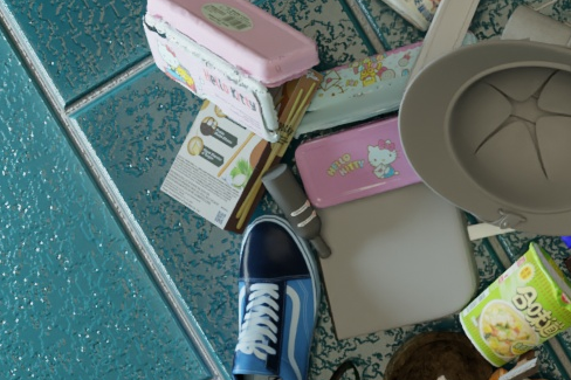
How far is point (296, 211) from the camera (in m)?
1.096
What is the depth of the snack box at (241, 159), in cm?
111.8
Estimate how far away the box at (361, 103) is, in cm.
110.7
